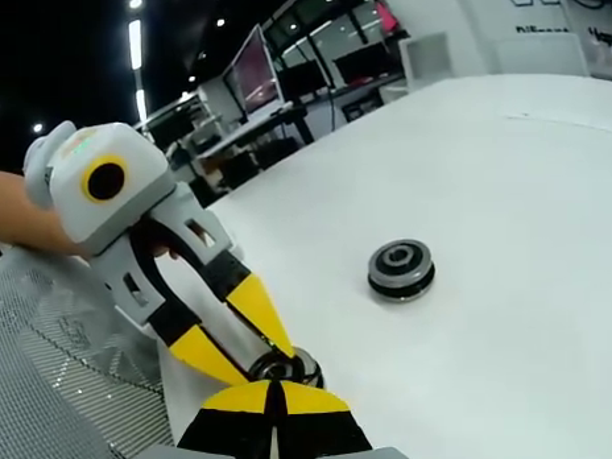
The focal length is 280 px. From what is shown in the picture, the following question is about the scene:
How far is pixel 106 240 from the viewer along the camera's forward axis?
0.463 feet

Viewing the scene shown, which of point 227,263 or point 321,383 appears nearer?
point 321,383

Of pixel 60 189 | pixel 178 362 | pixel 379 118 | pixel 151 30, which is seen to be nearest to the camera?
pixel 60 189

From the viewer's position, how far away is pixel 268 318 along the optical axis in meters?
0.135

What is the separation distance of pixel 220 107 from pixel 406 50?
3886 millimetres

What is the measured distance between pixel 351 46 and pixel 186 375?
376.0 cm

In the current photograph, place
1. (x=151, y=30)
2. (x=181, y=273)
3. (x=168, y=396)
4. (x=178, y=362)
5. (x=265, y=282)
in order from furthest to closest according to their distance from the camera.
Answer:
(x=151, y=30) > (x=181, y=273) > (x=265, y=282) > (x=178, y=362) > (x=168, y=396)

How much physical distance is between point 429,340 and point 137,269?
16.7 cm

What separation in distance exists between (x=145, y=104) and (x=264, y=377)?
4867 mm

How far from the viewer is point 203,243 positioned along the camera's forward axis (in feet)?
0.496

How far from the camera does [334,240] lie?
0.254 meters

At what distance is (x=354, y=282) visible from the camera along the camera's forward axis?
195mm

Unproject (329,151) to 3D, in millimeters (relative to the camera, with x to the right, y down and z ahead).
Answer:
(48, -157, 544)

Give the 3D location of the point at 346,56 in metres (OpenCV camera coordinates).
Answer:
(0.501, -1.950, 2.692)

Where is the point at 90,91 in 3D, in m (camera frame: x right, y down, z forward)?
(-2.639, -1.823, 2.422)

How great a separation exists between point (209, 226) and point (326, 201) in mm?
200

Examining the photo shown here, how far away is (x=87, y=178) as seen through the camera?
111 millimetres

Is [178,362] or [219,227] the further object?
[178,362]

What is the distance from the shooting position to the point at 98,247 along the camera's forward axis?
139 mm

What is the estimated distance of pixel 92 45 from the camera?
1736mm

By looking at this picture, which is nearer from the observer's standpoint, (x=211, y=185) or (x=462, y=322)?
(x=462, y=322)

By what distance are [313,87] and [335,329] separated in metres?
2.582

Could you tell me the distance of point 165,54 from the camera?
2.929 m
